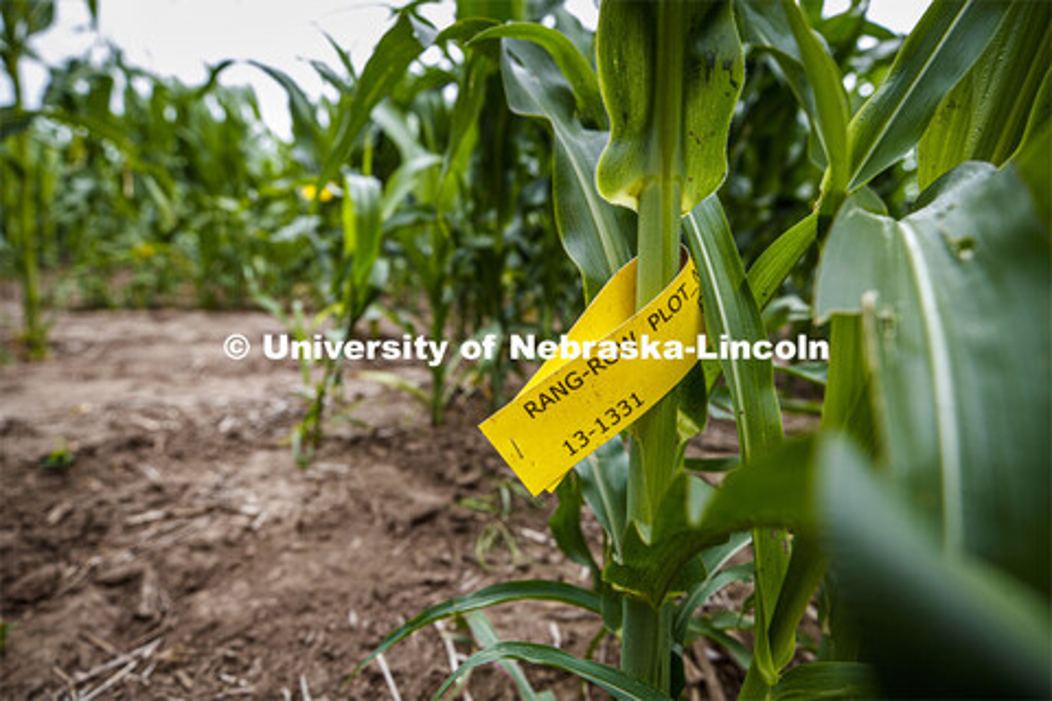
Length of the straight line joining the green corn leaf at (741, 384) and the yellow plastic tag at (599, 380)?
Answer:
~5.2 centimetres
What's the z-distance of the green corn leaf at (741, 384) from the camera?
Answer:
~23.9 centimetres
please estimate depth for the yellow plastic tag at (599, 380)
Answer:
~23.5 centimetres
